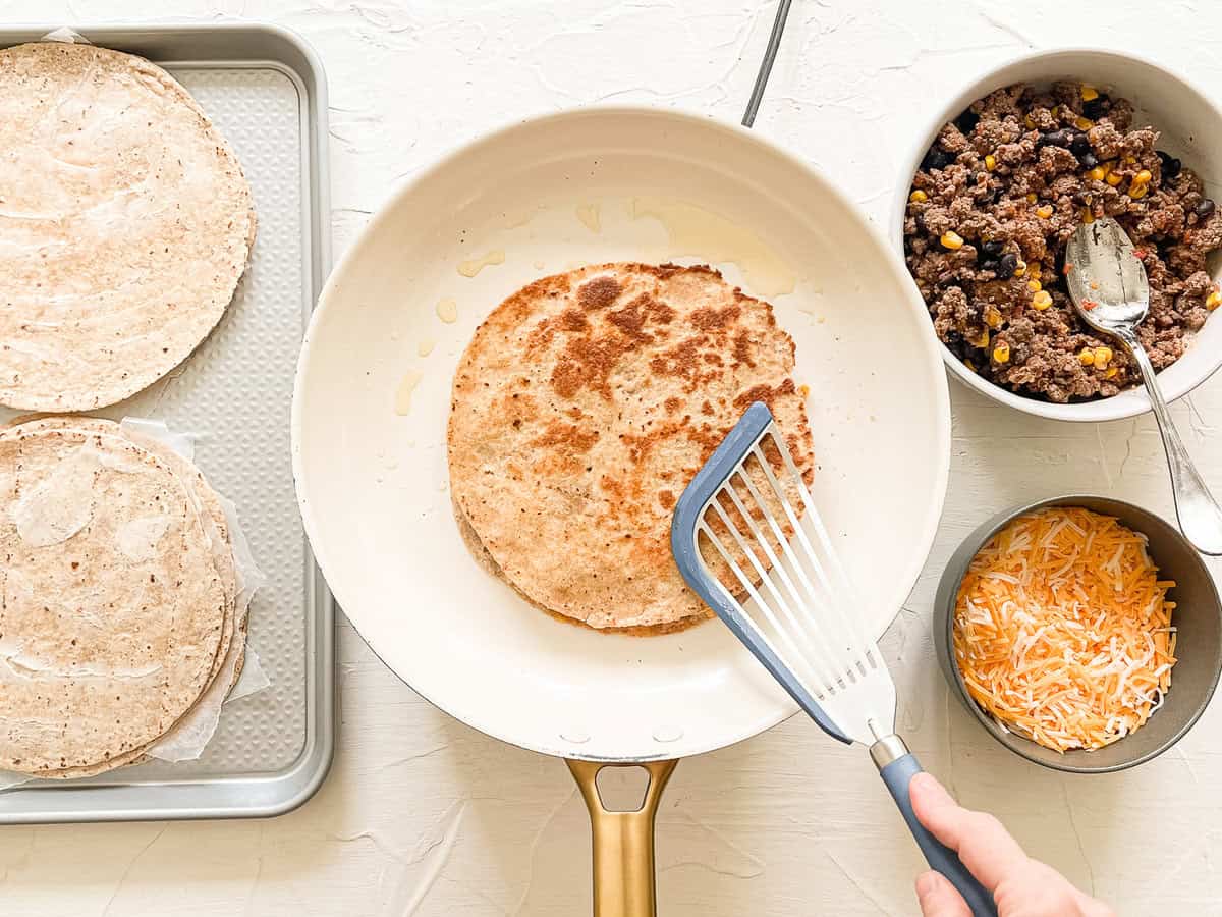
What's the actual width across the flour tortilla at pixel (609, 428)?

roughly 0.176 m

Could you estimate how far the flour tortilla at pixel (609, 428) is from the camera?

roughly 0.659 m

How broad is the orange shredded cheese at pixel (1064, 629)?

roughly 0.111 m

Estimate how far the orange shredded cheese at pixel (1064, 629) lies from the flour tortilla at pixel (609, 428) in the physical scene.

roughly 0.245 m

